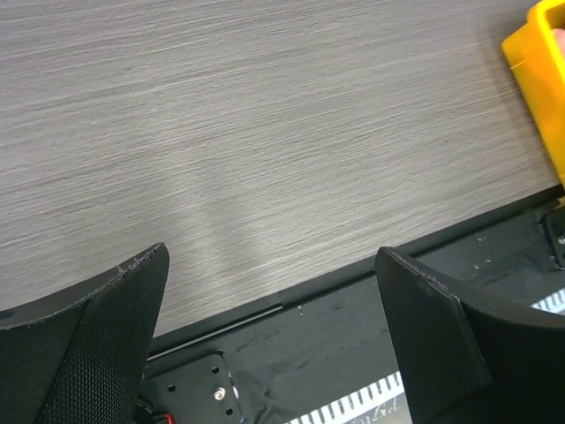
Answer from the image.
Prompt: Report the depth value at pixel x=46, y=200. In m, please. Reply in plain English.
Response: I'd estimate 0.299 metres.

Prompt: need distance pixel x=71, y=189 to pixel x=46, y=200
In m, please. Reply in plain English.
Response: I get 0.022 metres.

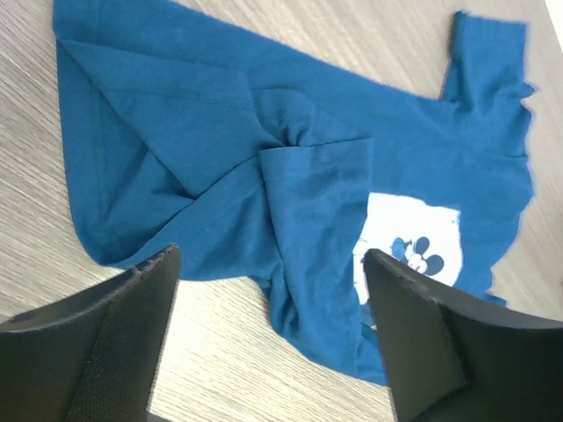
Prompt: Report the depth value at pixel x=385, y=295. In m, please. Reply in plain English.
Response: I'd estimate 0.122 metres.

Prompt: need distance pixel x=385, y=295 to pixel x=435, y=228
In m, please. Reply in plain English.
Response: I get 0.337 metres.

